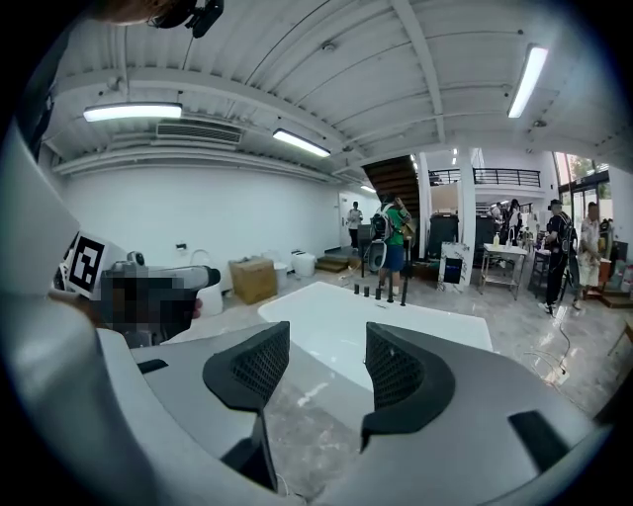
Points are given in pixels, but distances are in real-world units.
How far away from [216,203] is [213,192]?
0.717ft

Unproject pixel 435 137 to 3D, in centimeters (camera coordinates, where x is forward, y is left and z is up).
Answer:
(204.9, -219.4, 219.3)

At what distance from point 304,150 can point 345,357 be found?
12.012 ft

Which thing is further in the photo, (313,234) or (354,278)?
(313,234)

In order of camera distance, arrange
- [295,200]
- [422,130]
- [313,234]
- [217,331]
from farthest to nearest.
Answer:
1. [313,234]
2. [295,200]
3. [422,130]
4. [217,331]

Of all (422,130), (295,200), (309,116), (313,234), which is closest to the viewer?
(309,116)

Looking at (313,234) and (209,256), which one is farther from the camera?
(313,234)

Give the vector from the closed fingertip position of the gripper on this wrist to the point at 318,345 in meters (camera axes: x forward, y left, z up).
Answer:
(0.595, 0.010, -0.440)

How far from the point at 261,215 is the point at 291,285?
1665 millimetres

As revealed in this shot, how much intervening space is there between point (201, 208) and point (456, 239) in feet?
16.14

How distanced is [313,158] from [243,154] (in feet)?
5.79

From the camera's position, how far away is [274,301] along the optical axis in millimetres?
1187

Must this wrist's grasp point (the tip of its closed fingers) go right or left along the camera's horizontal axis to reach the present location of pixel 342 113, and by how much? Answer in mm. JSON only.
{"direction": "right", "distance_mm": 318}

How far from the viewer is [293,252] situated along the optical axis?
3859 millimetres

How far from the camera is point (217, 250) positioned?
97.95 inches

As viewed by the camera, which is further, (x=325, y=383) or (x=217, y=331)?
(x=217, y=331)

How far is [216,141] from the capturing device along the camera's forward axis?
1733mm

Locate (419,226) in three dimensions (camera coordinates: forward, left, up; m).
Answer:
(2.962, -2.169, 0.536)

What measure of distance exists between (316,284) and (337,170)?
330.7cm

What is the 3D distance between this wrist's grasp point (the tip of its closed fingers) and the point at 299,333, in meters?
0.83

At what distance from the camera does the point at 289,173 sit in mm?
3378

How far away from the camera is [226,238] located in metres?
2.61

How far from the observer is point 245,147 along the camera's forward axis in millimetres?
2494

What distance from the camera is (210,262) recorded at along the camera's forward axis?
2.24m

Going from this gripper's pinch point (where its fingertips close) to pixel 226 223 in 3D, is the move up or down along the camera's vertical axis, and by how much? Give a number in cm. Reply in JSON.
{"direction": "up", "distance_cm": 58.1}

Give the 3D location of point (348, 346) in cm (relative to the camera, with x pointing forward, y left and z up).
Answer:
(68.5, -13.5, -49.1)

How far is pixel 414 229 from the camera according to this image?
9.449 ft
